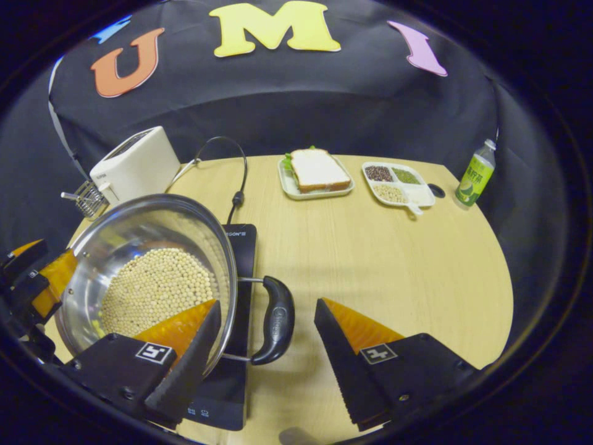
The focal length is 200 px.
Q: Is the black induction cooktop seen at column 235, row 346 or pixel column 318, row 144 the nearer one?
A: black induction cooktop seen at column 235, row 346
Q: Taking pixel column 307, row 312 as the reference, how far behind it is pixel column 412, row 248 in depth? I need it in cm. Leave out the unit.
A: 6.7
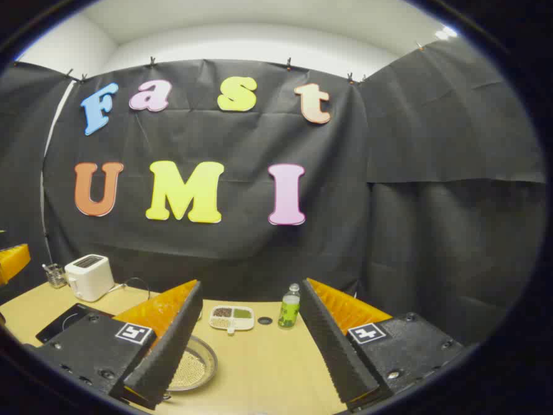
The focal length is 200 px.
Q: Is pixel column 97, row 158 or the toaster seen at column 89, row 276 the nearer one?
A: toaster seen at column 89, row 276
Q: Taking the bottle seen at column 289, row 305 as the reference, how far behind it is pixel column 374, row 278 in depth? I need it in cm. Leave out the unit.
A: 30.1
